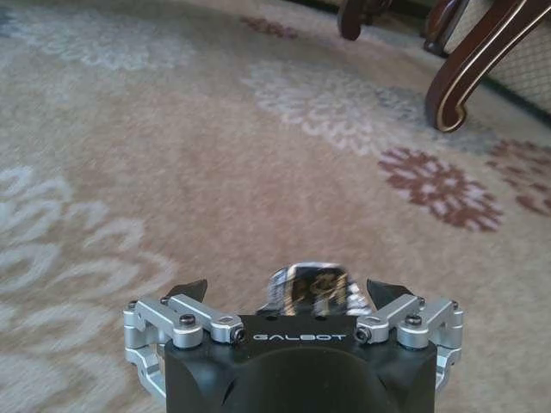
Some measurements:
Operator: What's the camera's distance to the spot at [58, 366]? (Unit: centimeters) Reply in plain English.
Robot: Along the camera's viewing axis, the spot at [58, 366] is 21.6cm out.
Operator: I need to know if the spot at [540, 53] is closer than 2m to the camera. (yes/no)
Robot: Yes.
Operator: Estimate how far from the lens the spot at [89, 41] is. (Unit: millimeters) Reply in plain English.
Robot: Seen from the camera, the spot at [89, 41] lies at a depth of 619mm.
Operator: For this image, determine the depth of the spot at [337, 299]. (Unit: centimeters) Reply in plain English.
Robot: The distance between the lens and the spot at [337, 299] is 25.6cm.
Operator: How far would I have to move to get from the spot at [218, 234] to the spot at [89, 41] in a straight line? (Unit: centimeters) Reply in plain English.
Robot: The distance separating the spot at [218, 234] and the spot at [89, 41] is roughly 52.2cm.
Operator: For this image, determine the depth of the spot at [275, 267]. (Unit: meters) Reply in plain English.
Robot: The spot at [275, 267] lies at roughly 0.328m from the camera.
